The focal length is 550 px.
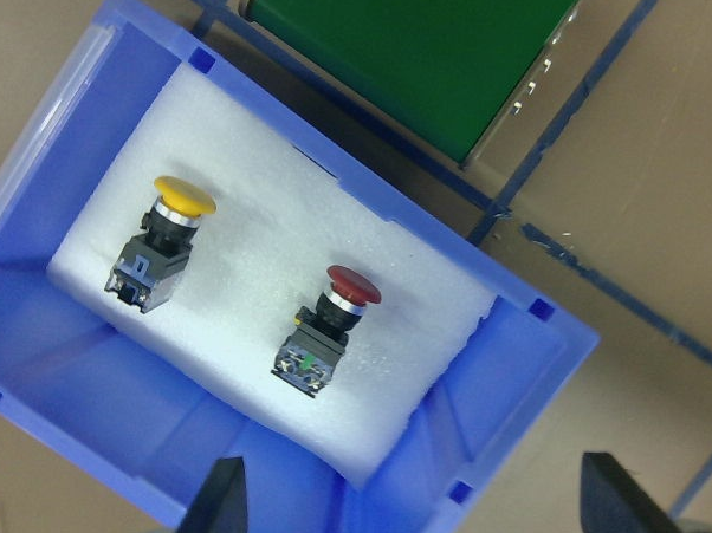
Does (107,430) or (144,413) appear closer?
(107,430)

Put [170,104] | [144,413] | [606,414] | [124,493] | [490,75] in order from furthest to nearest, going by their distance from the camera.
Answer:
[606,414]
[170,104]
[144,413]
[490,75]
[124,493]

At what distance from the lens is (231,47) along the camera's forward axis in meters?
0.371

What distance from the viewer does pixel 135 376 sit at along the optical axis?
347 millimetres

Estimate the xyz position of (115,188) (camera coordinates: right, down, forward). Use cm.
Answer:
(-15.6, -5.1, 35.8)

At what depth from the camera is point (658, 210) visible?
14.59 inches

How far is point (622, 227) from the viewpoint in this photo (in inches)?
14.69

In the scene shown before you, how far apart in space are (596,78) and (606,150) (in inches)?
1.90

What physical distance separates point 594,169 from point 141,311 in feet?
1.017

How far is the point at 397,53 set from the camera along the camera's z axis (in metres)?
0.302

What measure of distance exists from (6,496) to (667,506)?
497mm

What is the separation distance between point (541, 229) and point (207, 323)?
0.772 ft

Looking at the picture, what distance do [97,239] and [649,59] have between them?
1.258 feet

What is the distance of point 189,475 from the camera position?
11.84 inches

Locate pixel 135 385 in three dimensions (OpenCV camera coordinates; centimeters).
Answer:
(-13.6, 7.4, 34.0)

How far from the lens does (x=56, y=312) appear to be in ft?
1.157

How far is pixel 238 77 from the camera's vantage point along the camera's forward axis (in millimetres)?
242

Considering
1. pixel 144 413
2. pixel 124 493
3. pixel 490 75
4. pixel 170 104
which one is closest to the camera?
pixel 124 493

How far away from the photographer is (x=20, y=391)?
0.283 meters

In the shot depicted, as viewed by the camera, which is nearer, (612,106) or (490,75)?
(490,75)

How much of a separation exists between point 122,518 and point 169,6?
1.219 feet

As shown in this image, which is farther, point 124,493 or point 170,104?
point 170,104

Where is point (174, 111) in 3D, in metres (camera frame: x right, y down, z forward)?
(-0.115, -0.098, 0.350)
